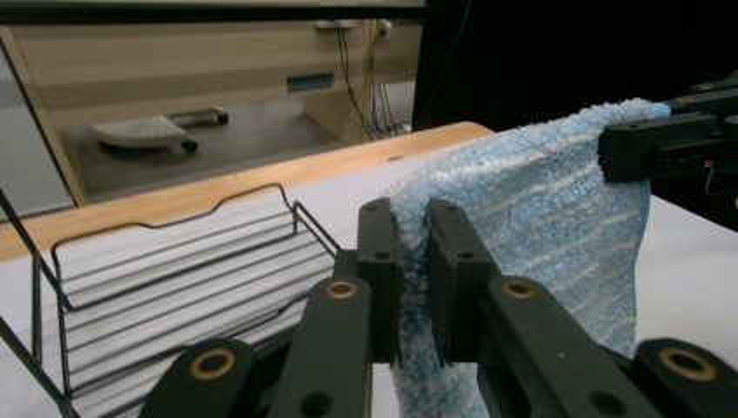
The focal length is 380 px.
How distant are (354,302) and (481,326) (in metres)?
0.027

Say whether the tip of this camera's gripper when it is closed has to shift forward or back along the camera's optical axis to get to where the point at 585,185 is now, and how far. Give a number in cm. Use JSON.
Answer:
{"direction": "forward", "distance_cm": 2.9}

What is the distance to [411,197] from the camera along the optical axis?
108 mm

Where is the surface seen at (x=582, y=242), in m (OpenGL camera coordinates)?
(0.083, -0.013, -0.147)

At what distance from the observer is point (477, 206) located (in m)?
0.115

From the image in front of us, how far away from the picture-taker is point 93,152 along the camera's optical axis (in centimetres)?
166.3

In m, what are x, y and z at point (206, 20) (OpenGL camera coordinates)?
(-0.408, 0.473, -0.938)

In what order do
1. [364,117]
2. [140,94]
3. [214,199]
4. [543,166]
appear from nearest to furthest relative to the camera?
[543,166] < [214,199] < [140,94] < [364,117]

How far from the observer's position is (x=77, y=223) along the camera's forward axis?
0.411 metres

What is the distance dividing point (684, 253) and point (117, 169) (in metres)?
1.832

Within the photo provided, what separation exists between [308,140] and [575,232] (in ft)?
6.207

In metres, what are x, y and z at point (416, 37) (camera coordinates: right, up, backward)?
(0.216, 0.787, -1.725)

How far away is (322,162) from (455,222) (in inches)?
19.44

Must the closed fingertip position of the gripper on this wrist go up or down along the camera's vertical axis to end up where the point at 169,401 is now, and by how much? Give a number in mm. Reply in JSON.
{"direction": "down", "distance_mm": 19}

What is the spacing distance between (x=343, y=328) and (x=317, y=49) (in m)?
1.605

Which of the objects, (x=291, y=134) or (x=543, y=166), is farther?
(x=291, y=134)

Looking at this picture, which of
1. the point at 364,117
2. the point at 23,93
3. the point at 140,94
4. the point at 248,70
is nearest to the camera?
the point at 23,93

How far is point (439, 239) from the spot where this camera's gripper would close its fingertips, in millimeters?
28

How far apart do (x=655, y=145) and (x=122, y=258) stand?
0.404 m

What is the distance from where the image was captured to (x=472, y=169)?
118 millimetres

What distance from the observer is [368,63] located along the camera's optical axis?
5.396 feet

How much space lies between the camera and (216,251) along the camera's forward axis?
1.215 feet

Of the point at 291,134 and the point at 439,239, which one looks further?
the point at 291,134

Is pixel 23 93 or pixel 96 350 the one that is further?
pixel 23 93

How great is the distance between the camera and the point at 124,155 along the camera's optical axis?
166.1 cm

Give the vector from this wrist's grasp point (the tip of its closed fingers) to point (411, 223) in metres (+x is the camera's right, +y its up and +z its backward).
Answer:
(0.002, 0.004, 0.010)

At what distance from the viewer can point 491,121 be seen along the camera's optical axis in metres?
1.614
